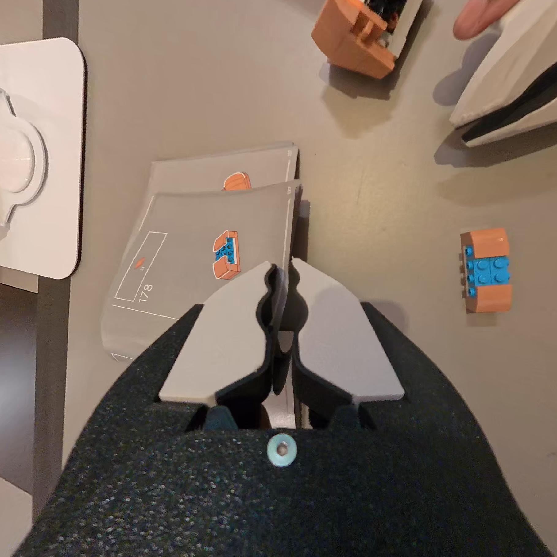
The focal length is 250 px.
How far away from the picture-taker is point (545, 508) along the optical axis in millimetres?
150

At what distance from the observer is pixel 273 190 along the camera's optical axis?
0.152 m

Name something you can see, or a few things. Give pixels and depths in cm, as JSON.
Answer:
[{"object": "larger orange lego build", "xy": [356, 34], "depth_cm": 13.5}, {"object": "open instruction booklet", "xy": [197, 241], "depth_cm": 16.1}]

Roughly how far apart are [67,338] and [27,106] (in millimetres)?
238

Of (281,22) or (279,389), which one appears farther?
(281,22)

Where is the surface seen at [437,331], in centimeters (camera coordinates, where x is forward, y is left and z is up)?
(16.3, -10.7, -3.6)

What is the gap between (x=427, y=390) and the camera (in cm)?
6.3

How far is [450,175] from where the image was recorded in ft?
0.508

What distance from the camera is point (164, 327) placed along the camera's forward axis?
0.155m

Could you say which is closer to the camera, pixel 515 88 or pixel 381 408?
pixel 381 408

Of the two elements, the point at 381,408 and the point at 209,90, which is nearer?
the point at 381,408

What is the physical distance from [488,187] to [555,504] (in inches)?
7.99

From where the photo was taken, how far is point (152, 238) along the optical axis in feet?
0.597

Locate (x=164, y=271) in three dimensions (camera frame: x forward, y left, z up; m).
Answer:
(0.165, 0.075, 0.004)

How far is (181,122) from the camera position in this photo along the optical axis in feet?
0.692

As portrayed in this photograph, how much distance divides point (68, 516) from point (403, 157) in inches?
8.19

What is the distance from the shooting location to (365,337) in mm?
79

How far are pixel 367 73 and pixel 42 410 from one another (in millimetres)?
453
